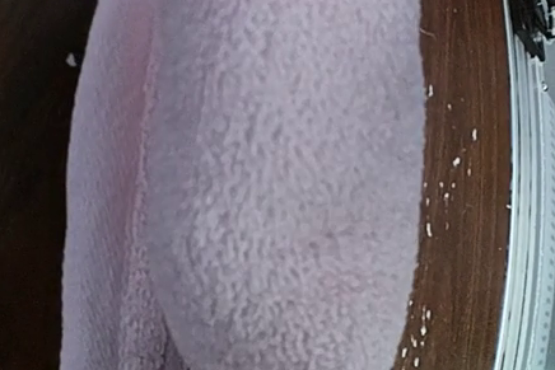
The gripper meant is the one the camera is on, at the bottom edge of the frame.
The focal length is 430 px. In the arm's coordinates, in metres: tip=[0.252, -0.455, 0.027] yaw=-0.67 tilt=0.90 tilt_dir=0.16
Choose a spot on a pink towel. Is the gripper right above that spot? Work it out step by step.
Pink towel: at (251, 229)
Spot straight below the gripper: (232, 341)
Error right in the picture ≈ -0.033 m (as if seen from straight overhead; perspective puts the point's pixel right of the landing spot)
Error up in the picture ≈ 0.034 m
Picture right, in the arm's axes = (cos(yaw), sin(yaw)) = (cos(-0.67), sin(-0.67)) = (0.784, -0.621)
Picture up, in the arm's axes = (-sin(yaw), cos(yaw)) = (0.621, 0.784)
Move = error right × picture right + error up × picture up = -0.033 × (0.784, -0.621) + 0.034 × (0.621, 0.784) = (-0.005, 0.047) m
Goal = tip + move = (0.252, -0.455) + (-0.005, 0.047) = (0.247, -0.408) m
Length of the move = √((-0.005)² + 0.047²) = 0.047 m
Lined up (within 0.02 m)? 0.047 ≥ 0.02, so no
